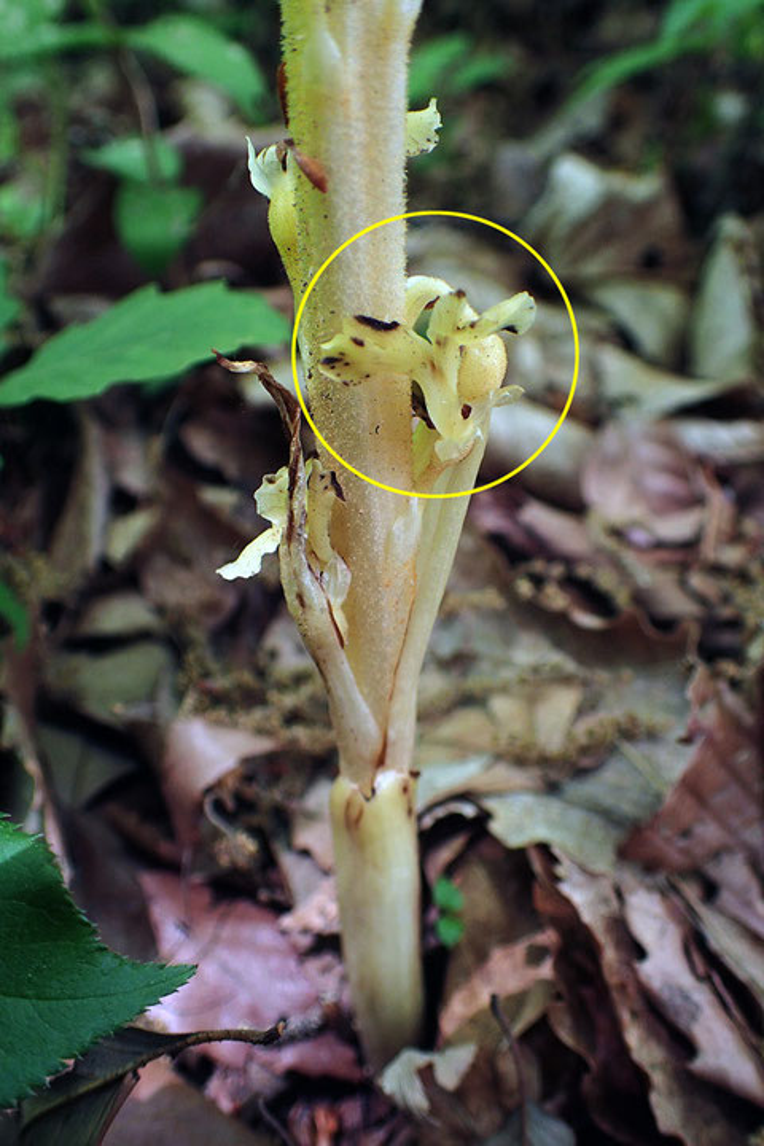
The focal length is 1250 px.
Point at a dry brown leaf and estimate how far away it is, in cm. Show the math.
Pixel: (242, 987)
Endpoints: (155, 873), (346, 1079)
Size in pixels = sqrt((346 - 155)^2 + (1079 - 873)^2) = 281 px
Physical size: about 3.6 cm
Distance = focal length * physical size / size in pixels = 1250 * 3.6 / 281 = 16.0 cm
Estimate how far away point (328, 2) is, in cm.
10.5
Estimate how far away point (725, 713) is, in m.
0.167
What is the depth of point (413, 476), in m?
0.122
